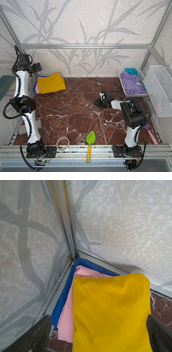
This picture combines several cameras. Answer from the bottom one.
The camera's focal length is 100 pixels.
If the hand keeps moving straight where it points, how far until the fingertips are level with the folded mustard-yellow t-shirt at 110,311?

Around 5.0 inches to go.

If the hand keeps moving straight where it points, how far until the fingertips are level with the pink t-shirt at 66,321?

Around 4.4 inches to go.

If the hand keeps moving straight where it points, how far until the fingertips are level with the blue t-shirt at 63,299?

Around 6.1 inches to go.

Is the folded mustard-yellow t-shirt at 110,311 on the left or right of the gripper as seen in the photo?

I'd say right.

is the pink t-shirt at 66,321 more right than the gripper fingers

no

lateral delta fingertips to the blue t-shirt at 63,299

Just about 4.1 inches left.

